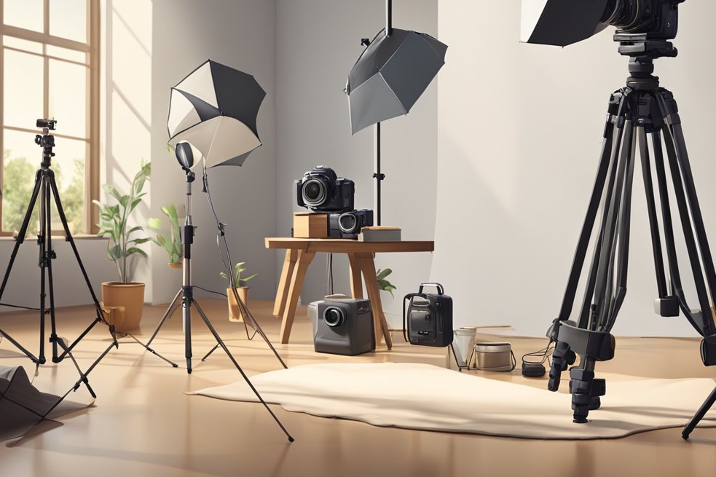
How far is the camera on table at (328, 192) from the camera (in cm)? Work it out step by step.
Endpoints: (296, 189), (354, 189)
Real span: about 33.9 cm
Span in the image = 354 - 296 = 58 px
Focal length: about 850 px
Distance = focal length * real span / span in the image = 850 * 33.9 / 58 = 496.8 cm
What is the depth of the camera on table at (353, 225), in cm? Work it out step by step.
Endpoints: (327, 225), (373, 223)
Real span: about 25.0 cm
Span in the image = sqrt((373 - 327)^2 + (225 - 223)^2) = 46 px
Distance = focal length * real span / span in the image = 850 * 25.0 / 46 = 462.0 cm
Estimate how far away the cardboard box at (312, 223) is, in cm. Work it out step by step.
Endpoints: (292, 224), (328, 224)
Real span: about 20.4 cm
Span in the image = 328 - 292 = 36 px
Distance = focal length * real span / span in the image = 850 * 20.4 / 36 = 481.7 cm
